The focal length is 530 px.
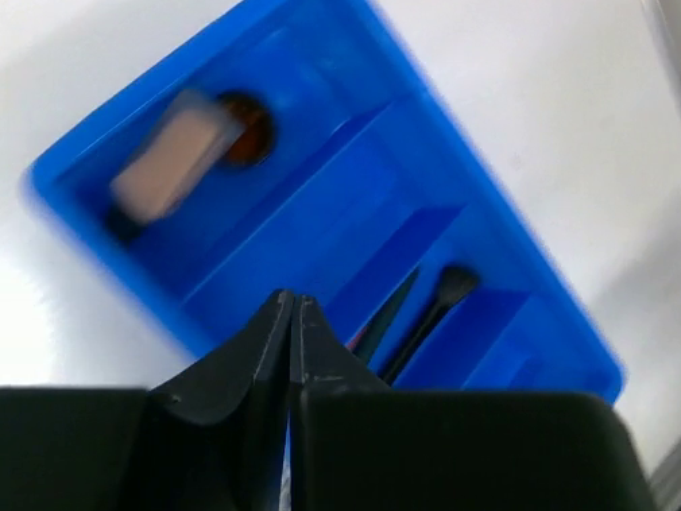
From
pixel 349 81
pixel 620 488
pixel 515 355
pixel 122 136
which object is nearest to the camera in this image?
pixel 620 488

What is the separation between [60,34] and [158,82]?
10.3 cm

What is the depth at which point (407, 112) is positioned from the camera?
31.4cm

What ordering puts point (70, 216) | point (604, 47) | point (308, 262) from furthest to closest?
point (604, 47) > point (308, 262) > point (70, 216)

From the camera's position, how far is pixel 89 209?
0.287 m

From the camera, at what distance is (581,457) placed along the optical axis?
32 millimetres

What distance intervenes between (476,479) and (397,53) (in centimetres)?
29.1

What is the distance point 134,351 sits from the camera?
30.5 centimetres

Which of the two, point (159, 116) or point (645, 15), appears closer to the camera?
point (159, 116)

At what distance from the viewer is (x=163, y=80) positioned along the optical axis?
0.235 meters

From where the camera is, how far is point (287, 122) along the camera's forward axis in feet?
1.133

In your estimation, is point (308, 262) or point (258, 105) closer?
point (258, 105)

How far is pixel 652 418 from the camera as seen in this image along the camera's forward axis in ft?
1.731

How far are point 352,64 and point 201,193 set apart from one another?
120mm

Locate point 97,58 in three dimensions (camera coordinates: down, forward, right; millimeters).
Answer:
(-114, 295, -140)

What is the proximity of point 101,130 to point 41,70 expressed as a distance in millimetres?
99

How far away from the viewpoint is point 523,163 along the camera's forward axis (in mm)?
452

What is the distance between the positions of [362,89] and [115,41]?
0.491 feet

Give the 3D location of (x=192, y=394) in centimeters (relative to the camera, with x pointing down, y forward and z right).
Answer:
(2.0, 7.6, -2.1)

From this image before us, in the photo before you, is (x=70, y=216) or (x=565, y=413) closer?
(x=565, y=413)

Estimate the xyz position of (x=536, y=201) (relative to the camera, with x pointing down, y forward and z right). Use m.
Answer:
(-0.046, 0.458, 0.166)

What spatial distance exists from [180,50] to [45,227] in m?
0.127

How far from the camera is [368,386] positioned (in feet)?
0.277
